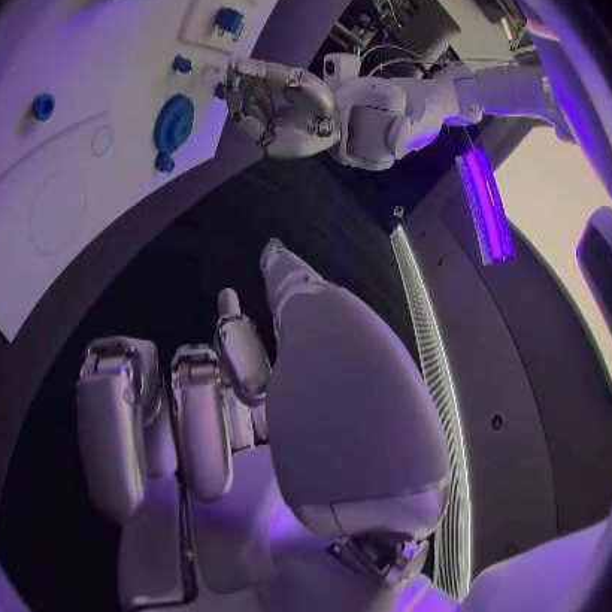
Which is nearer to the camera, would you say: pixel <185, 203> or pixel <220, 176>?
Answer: pixel <185, 203>
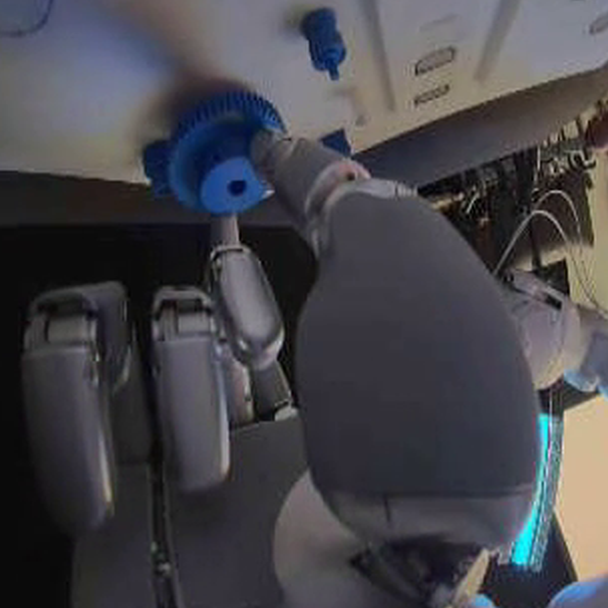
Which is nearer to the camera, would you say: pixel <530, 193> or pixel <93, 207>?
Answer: pixel <93, 207>
